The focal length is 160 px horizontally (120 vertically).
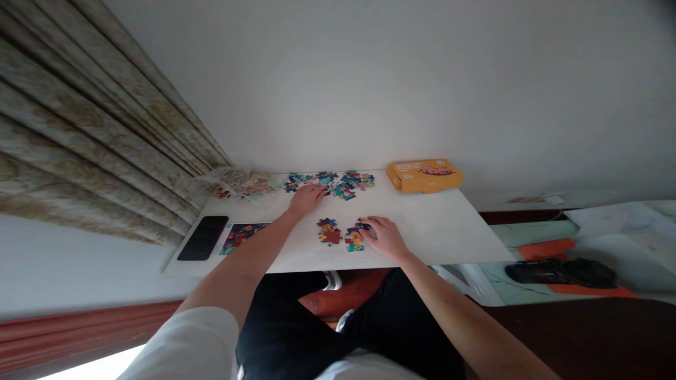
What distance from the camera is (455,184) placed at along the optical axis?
1.929 ft

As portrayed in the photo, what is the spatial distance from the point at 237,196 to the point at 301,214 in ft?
0.782

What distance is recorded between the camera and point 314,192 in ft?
1.664

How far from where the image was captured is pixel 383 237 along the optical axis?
41.6cm

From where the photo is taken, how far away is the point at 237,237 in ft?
1.584

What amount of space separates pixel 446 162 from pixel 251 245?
0.713 m

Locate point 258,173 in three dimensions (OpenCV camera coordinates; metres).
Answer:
(-0.302, -0.088, 0.645)

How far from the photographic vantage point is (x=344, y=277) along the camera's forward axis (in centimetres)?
99.2

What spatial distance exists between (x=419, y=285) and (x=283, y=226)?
0.345 m

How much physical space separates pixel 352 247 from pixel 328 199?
8.73 inches

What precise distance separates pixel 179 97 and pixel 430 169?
29.91 inches

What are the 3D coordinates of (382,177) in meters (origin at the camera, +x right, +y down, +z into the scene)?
(0.185, -0.066, 0.643)

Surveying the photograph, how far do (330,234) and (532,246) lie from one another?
37.19 inches

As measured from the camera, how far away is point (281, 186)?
61.5 cm

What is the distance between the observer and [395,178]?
590mm

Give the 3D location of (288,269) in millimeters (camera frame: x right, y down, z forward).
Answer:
(-119, 265, 417)

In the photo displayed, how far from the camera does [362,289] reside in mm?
943

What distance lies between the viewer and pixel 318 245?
453 mm

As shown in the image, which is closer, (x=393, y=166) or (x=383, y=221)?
(x=383, y=221)

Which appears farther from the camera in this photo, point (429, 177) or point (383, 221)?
point (429, 177)
